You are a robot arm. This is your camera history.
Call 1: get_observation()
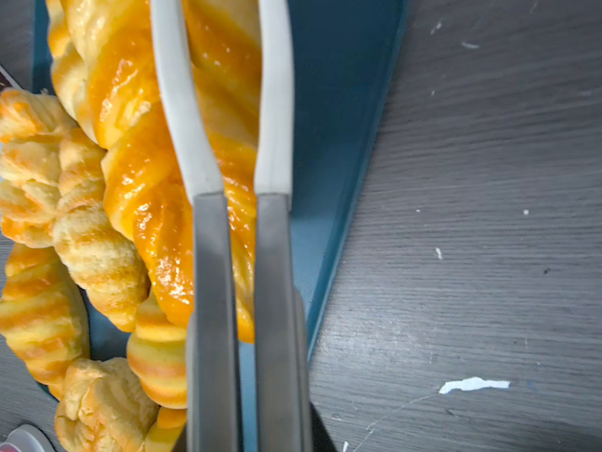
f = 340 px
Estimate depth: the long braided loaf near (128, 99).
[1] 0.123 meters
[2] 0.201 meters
[1] 0.123 meters

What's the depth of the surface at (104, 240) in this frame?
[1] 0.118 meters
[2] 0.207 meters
[2] 0.207 meters

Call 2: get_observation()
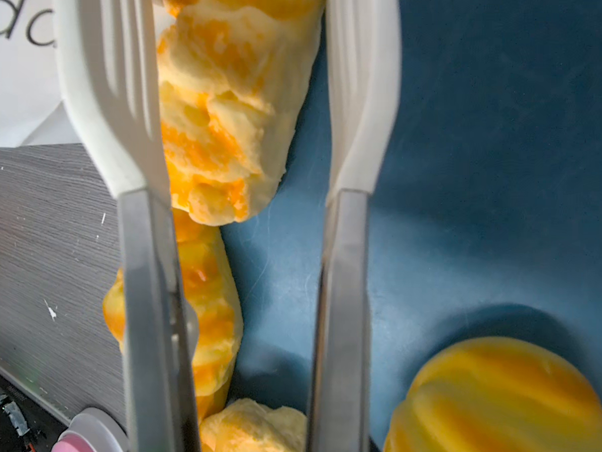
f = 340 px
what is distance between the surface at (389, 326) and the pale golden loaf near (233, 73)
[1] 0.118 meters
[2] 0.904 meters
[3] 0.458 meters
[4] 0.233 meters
[1] 0.118 meters

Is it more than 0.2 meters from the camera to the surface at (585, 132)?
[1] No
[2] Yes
[1] No

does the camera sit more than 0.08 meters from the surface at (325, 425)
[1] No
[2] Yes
[1] No

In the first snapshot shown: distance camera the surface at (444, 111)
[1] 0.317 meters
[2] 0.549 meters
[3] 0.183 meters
[3] 0.183 meters

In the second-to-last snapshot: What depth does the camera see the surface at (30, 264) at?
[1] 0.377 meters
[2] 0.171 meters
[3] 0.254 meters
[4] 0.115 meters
[3] 0.254 meters

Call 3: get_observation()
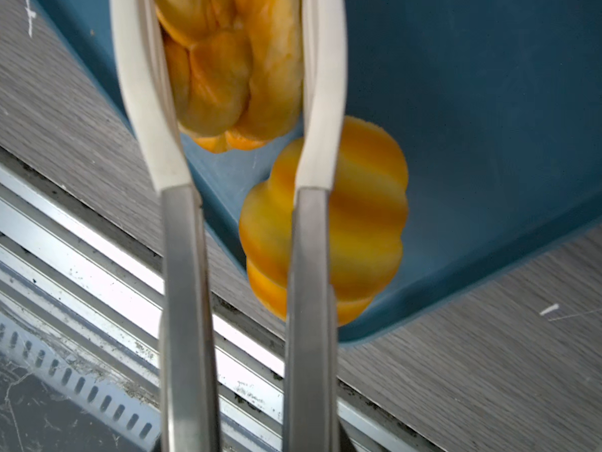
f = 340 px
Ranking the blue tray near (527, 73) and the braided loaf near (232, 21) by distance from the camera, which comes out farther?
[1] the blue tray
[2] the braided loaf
[1] the blue tray

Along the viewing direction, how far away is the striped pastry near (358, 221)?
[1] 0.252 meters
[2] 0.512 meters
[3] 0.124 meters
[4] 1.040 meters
[3] 0.124 meters

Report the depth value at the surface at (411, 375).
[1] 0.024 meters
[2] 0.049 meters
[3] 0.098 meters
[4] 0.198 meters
[4] 0.198 meters

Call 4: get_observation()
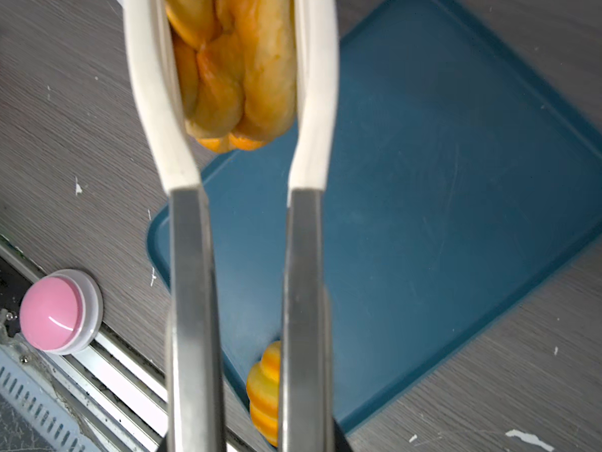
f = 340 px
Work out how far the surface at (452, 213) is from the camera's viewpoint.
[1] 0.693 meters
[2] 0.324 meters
[2] 0.324 meters

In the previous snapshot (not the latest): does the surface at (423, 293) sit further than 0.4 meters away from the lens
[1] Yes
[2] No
[2] No

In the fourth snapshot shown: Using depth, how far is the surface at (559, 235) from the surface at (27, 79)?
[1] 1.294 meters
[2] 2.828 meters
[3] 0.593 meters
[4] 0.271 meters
[3] 0.593 meters

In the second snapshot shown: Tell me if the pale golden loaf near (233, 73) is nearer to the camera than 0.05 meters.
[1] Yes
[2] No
[2] No

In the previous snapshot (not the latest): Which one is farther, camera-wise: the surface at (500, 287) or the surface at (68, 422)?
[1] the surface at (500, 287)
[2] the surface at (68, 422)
[2] the surface at (68, 422)

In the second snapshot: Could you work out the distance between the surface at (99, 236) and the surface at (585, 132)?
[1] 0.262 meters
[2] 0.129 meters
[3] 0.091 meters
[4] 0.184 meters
[1] 0.262 meters

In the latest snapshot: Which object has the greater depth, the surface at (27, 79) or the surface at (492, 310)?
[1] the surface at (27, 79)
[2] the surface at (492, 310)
[1] the surface at (27, 79)

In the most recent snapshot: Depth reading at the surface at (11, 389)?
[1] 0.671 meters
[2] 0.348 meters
[2] 0.348 meters

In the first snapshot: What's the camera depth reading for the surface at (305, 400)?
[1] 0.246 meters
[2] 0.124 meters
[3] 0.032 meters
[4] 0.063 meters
[4] 0.063 meters

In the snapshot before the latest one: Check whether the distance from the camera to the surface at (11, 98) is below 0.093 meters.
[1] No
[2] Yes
[1] No

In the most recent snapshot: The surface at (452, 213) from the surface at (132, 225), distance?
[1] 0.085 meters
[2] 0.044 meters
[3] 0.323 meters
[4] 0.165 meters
[3] 0.323 meters

